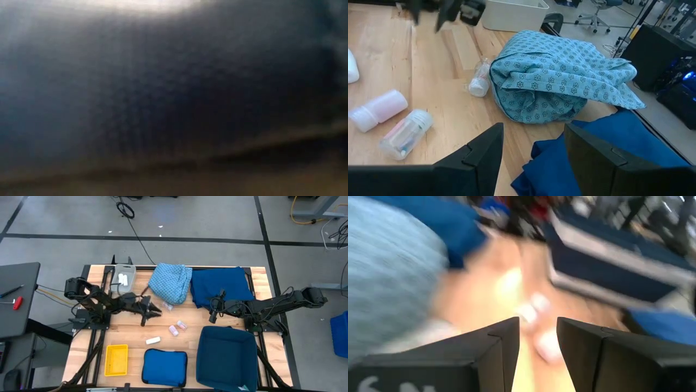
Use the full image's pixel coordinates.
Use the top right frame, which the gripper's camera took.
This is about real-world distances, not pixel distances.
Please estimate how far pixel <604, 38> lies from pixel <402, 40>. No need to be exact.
Around 332cm
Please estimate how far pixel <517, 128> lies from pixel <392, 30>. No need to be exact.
Around 38cm
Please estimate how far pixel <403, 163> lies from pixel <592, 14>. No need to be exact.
Around 419cm
